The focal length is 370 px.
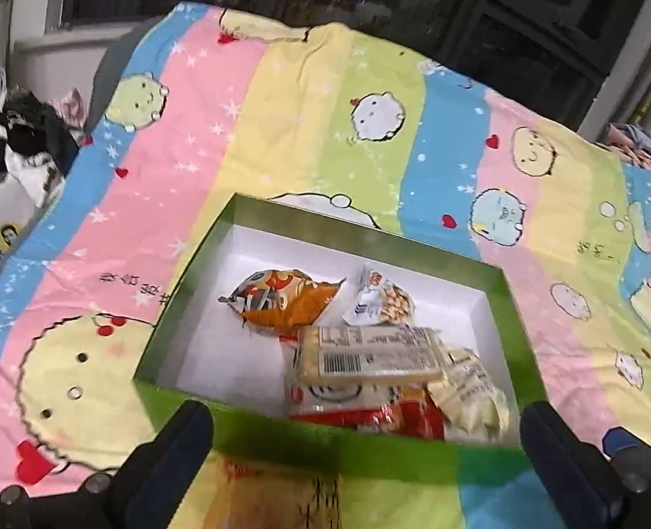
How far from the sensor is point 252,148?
45.0 cm

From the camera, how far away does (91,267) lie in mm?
291

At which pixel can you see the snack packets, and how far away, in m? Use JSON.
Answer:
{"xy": [370, 366], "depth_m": 0.243}

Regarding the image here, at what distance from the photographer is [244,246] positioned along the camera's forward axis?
13.88 inches

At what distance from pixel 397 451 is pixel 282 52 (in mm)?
485

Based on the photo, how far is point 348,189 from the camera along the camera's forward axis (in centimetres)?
49.0

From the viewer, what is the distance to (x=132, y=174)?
38.8 cm

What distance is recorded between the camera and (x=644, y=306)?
1.742 ft

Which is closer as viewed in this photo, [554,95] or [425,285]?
[425,285]

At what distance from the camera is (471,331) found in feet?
1.181

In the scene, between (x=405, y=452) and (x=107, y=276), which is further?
(x=107, y=276)

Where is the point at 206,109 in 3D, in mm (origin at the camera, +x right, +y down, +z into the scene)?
(-157, -201, 431)

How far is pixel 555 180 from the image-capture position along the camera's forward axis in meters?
0.538

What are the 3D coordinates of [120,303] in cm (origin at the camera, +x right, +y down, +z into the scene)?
(-17.5, 2.8, 27.7)

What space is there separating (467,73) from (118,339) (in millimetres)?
1297

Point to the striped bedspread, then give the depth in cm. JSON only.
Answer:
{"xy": [273, 127], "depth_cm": 45.1}

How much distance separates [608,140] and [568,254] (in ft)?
1.430

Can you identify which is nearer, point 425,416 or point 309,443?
point 309,443

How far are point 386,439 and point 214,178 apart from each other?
37.0 cm

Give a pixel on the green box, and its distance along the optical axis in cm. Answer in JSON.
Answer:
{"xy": [336, 450], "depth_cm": 18.8}
